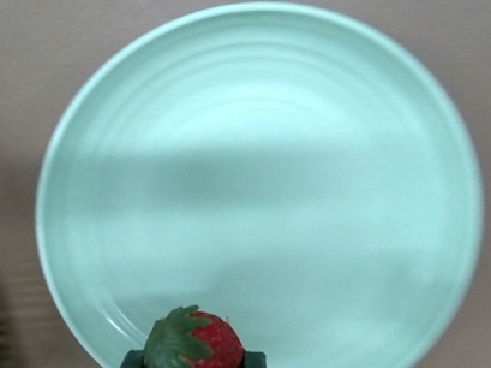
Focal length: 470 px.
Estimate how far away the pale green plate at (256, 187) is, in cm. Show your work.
True span ≈ 19.6 cm
Edges: (44, 157), (479, 244)
Span in pixels = √((479 - 44)² + (244 - 157)²) = 444 px
Depth = focal length · true span / span in pixels = 470 · 19.6 / 444 = 20.7 cm
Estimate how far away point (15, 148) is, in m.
0.223
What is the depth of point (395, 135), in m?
0.215
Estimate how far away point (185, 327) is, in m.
0.147
